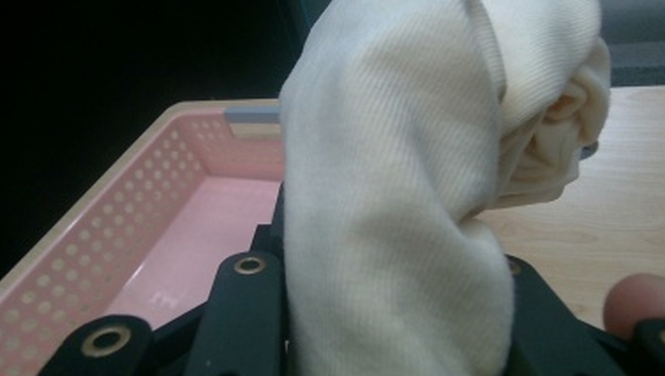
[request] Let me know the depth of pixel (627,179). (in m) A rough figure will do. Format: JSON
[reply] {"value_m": 0.31}
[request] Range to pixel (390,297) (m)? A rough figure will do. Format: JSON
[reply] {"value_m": 0.06}
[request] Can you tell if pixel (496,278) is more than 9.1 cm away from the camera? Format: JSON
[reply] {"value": false}
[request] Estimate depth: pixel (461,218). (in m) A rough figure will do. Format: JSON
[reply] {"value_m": 0.06}
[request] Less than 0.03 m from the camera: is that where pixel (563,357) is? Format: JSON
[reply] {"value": false}
